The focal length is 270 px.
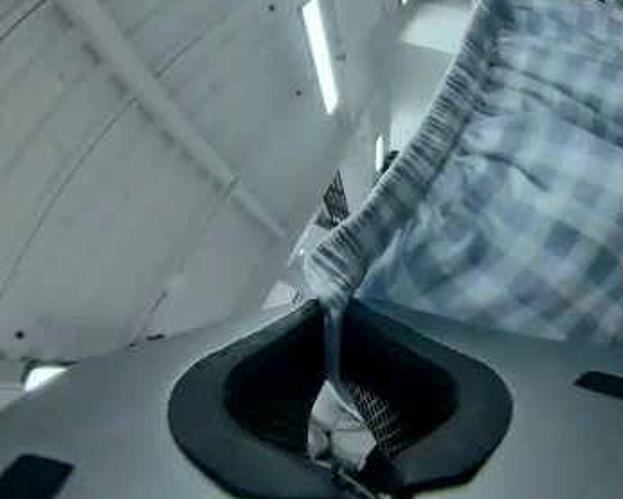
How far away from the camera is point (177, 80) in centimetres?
141.9

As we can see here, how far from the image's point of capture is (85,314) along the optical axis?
171.5 centimetres

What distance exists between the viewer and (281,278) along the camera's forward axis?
12.101 feet

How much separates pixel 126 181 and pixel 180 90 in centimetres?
69.2

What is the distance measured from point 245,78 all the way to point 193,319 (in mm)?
2529

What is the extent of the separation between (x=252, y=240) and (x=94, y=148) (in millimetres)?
2160

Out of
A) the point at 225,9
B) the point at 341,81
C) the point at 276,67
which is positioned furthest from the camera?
the point at 341,81

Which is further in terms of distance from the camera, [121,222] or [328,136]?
[328,136]

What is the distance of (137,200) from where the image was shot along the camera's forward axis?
1687mm

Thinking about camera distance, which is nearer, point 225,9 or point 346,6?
point 225,9

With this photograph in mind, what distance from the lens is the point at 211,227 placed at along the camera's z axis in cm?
252.1

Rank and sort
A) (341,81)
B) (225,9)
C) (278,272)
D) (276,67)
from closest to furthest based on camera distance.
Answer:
(225,9)
(276,67)
(341,81)
(278,272)

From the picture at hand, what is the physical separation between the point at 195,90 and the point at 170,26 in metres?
0.481

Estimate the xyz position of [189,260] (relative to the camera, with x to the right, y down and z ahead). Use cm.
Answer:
(-111.3, 13.4, 246.8)

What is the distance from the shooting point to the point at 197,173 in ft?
6.644

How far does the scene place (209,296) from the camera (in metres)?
3.054

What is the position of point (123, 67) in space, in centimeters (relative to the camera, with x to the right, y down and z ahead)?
(-93.4, -80.3, 96.1)

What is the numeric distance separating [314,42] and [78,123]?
1.749 metres

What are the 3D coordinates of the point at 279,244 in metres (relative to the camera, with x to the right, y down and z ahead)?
(-0.428, -0.066, 3.762)

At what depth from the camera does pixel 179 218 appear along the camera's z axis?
2.106 meters

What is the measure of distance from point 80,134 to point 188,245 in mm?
1347

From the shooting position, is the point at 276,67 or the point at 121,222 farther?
the point at 276,67

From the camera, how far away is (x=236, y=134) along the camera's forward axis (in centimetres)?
215.7
